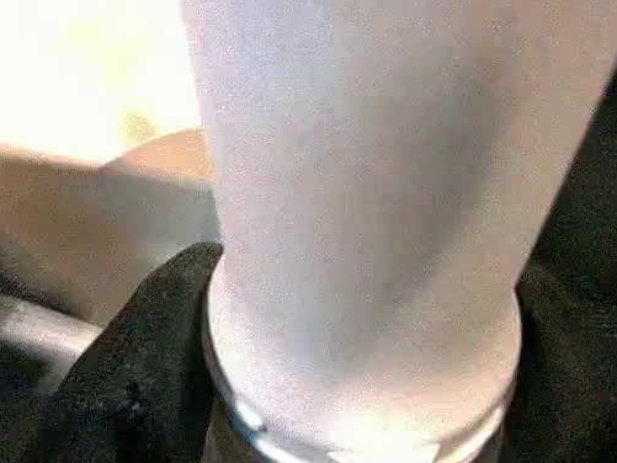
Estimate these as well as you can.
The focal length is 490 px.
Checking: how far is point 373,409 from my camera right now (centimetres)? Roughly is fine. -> 7
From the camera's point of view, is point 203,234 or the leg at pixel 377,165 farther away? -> point 203,234
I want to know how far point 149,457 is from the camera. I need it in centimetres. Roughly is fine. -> 7
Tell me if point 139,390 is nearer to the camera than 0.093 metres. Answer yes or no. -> Yes
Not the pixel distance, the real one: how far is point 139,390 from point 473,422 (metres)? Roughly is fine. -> 0.05
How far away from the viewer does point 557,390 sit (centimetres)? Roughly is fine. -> 7
